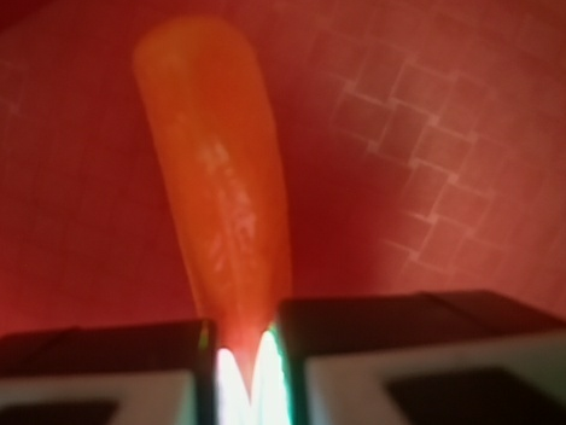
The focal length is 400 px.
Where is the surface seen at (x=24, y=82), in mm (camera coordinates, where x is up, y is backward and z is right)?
(27, -78, -54)

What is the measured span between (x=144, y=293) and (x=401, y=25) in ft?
0.27

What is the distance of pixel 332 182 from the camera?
8.8 centimetres

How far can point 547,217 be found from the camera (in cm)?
9.5

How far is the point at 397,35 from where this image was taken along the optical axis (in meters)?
0.08

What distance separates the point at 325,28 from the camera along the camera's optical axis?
0.263 feet

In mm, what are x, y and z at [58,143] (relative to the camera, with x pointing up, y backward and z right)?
(15, -81, -48)

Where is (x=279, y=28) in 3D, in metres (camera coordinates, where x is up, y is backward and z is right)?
(0.037, -0.079, -0.001)

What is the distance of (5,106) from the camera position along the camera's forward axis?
0.08m

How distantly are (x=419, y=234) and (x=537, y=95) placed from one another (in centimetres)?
3.9

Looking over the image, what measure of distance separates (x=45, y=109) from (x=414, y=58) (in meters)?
0.08

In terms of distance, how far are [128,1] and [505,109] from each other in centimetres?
8.2

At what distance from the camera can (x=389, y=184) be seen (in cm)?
9.0

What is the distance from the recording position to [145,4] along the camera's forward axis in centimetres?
7.6

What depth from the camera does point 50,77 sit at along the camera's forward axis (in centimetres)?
7.8

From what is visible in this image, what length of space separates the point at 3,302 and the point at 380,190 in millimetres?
93

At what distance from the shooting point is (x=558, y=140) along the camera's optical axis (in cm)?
9.0
